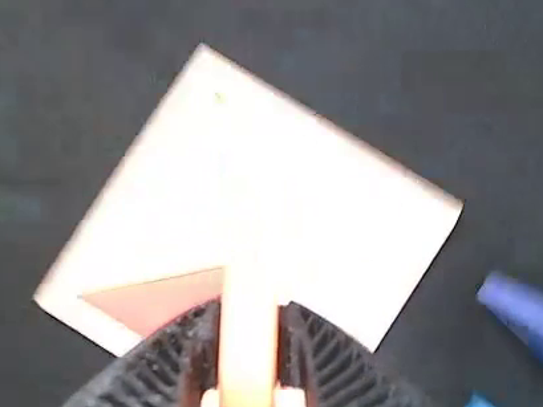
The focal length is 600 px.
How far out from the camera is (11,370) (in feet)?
0.770

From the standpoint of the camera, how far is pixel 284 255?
0.780 feet

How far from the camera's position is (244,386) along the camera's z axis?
114 mm

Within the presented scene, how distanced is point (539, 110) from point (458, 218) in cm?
5.5

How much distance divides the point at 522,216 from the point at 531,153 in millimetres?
26

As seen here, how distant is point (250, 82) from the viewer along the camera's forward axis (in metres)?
0.239

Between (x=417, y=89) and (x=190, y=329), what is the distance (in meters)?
0.163

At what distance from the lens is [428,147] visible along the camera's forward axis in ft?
0.799

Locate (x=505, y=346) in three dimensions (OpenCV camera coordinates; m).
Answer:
(0.096, 0.059, 0.245)

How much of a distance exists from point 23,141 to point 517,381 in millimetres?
219

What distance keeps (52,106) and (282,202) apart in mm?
95

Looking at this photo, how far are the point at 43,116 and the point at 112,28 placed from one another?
1.67 inches

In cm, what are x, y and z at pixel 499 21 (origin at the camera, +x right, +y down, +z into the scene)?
(9.2, -7.3, 24.6)

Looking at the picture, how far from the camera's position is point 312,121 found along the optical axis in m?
0.240

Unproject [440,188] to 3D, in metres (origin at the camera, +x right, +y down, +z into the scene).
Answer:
(0.068, -0.006, 0.244)

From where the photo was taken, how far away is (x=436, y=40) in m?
0.245

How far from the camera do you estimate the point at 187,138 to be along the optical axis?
0.777ft

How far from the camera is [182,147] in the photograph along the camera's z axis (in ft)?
0.776
